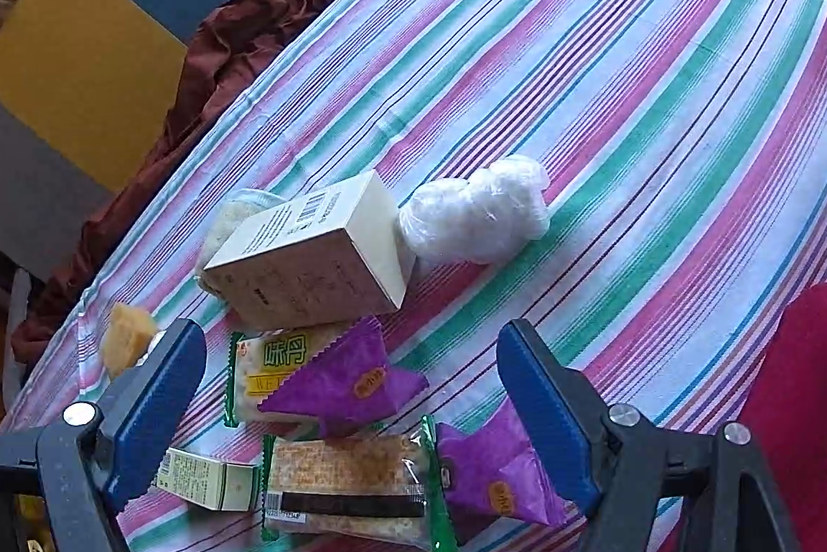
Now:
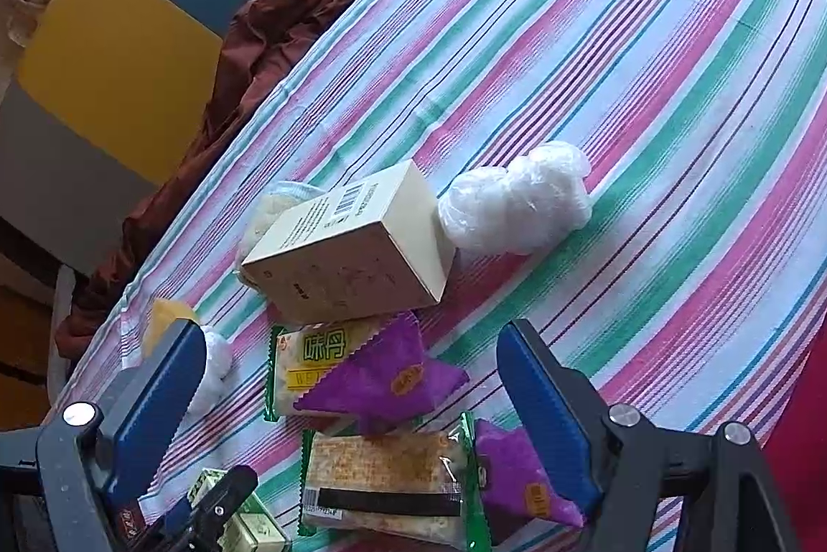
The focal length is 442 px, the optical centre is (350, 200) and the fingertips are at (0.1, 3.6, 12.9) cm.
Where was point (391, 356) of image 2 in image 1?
[354, 360]
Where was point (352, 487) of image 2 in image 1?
[315, 491]
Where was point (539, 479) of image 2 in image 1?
[503, 478]
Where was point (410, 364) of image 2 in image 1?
[373, 368]
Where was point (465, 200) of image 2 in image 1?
[426, 210]
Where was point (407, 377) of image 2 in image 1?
[369, 380]
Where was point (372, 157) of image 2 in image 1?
[333, 168]
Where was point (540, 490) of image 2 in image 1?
[504, 489]
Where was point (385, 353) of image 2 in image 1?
[348, 356]
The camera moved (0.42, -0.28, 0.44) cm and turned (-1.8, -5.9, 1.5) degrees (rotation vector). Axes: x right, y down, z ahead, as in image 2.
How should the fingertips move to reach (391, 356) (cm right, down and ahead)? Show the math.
In image 1: (354, 360)
Lens distortion: too large to triangulate
Estimated depth: about 15.6 cm
Right of the camera: about 1.5 cm
Down from the camera: about 5.8 cm
Offset = (right, down, depth) - fingertips = (1.5, 5.8, 15.6) - (0.1, 3.6, 12.9) = (1.4, 2.2, 2.7) cm
Would the fingertips close on that exact spot? no
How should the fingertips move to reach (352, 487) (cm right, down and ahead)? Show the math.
In image 1: (315, 491)
Lens distortion: too large to triangulate
Estimated depth: about 17.2 cm
Right of the camera: about 0.1 cm
Down from the camera: about 13.2 cm
Offset = (right, down, depth) - fingertips = (0.1, 13.2, 17.2) - (0.1, 3.6, 12.9) = (0.0, 9.6, 4.3) cm
Would the fingertips close on that exact spot? no
